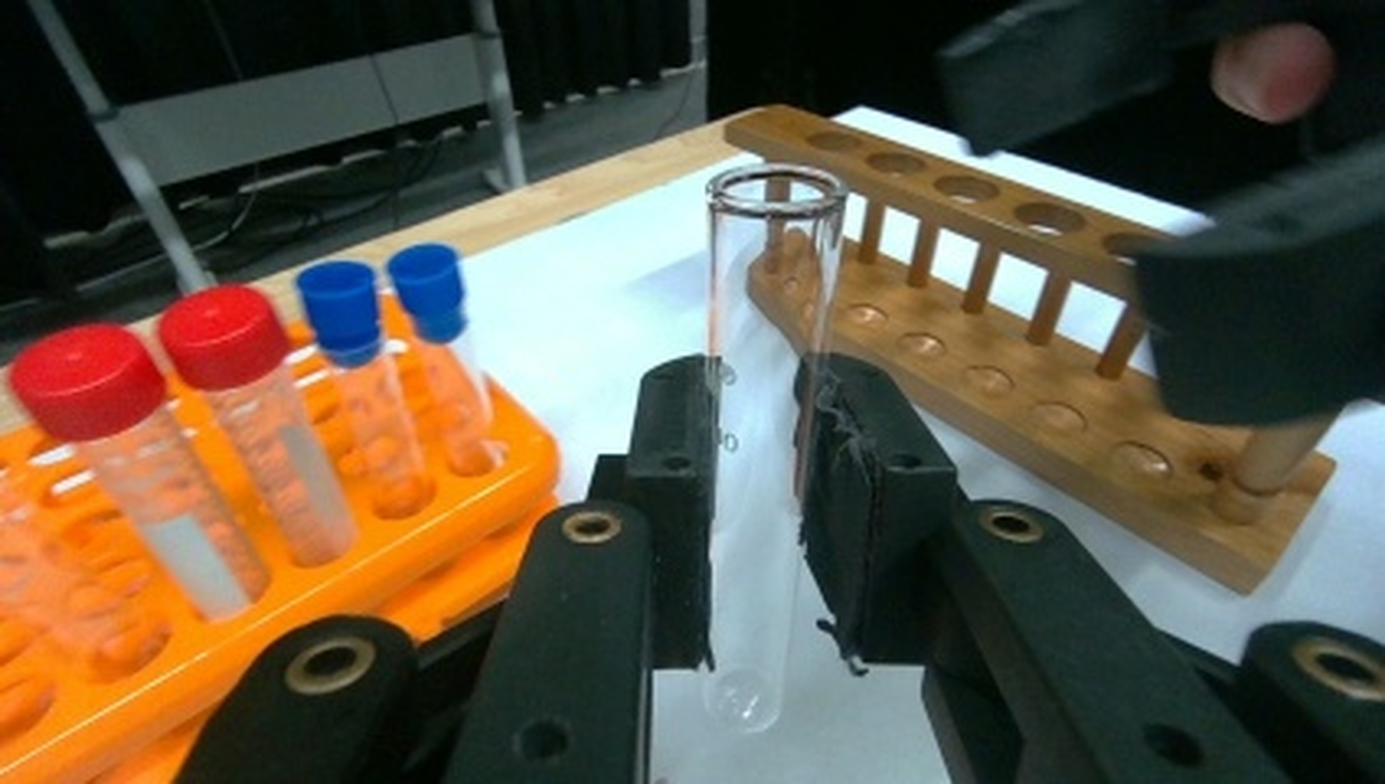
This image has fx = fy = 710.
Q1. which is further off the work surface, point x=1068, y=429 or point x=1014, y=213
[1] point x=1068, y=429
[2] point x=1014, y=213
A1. 2

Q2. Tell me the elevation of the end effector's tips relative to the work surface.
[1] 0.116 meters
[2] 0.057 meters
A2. 1

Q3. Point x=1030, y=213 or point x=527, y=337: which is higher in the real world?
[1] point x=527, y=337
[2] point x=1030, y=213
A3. 2

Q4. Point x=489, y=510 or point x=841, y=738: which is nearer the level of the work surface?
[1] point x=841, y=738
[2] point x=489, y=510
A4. 1

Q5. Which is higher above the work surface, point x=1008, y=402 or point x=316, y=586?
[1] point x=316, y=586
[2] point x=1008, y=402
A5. 1

